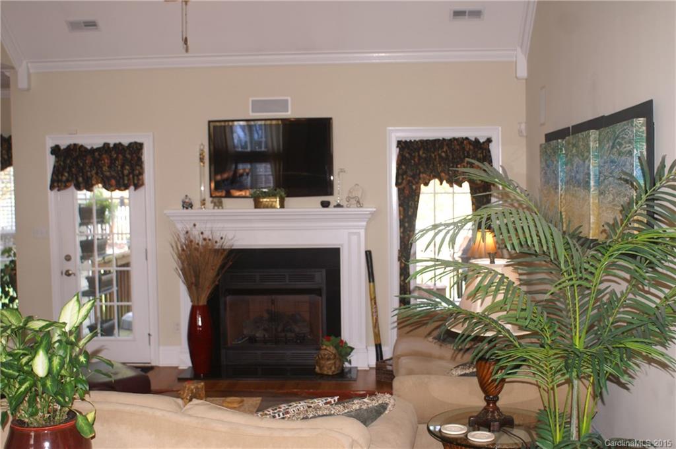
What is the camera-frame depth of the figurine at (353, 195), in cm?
650.7
